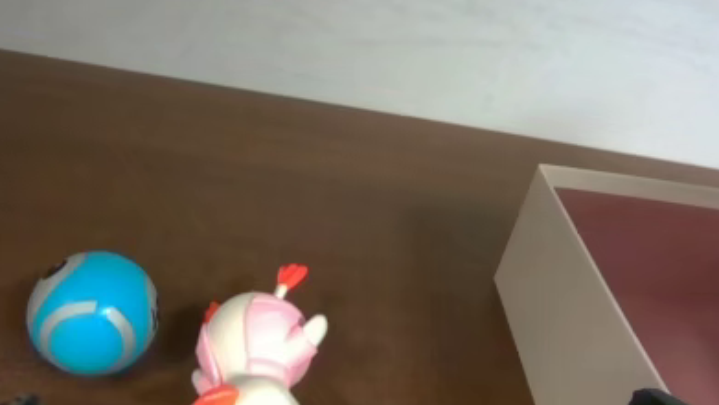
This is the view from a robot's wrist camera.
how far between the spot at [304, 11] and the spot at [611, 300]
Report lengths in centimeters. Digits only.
41.7

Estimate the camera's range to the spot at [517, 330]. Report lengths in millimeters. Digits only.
370

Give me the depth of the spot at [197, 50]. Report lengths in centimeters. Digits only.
60.3

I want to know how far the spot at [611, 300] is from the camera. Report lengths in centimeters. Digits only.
28.0

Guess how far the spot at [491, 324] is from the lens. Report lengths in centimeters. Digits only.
37.7

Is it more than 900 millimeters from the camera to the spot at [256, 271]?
no

